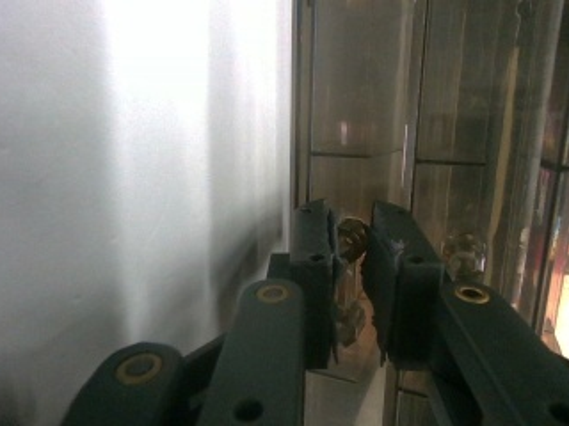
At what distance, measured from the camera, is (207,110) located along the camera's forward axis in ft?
0.282

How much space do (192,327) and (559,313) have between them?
89 millimetres

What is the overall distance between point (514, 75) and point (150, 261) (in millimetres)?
94

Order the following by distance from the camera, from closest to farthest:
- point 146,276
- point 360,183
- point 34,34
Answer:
point 34,34 < point 146,276 < point 360,183

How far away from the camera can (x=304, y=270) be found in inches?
2.90

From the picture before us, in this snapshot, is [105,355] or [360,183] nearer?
[105,355]

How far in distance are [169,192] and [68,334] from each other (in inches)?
1.19

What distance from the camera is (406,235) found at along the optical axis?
0.265 ft

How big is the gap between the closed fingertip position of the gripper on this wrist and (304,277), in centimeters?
4.0

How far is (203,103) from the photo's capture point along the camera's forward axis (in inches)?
3.32

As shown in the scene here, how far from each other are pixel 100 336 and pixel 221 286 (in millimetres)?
34

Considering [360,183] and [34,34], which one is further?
[360,183]

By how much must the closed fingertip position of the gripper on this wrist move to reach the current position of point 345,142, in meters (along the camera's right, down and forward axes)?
(0.002, -0.027, 0.002)

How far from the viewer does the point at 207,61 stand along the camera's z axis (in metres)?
0.084

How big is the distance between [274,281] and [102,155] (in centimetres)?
3.6

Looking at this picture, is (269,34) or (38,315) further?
(269,34)

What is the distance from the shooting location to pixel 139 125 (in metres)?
0.070

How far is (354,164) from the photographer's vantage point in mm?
101

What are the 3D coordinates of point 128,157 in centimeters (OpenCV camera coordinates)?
(-2.7, -1.0, 6.9)

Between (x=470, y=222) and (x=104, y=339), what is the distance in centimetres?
8.9

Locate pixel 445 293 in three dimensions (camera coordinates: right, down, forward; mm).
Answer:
(29, 14, 67)

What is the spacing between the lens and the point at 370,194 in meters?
0.097

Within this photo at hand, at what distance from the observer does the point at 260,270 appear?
0.100m

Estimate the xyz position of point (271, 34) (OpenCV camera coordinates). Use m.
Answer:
(-0.003, -0.048, 0.105)

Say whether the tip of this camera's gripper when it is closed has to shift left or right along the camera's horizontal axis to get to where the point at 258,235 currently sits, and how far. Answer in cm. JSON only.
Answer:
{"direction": "left", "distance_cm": 2.3}

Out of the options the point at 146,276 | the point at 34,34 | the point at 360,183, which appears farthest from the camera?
the point at 360,183

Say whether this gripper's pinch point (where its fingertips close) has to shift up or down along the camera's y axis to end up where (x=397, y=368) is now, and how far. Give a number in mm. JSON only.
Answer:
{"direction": "down", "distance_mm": 25}
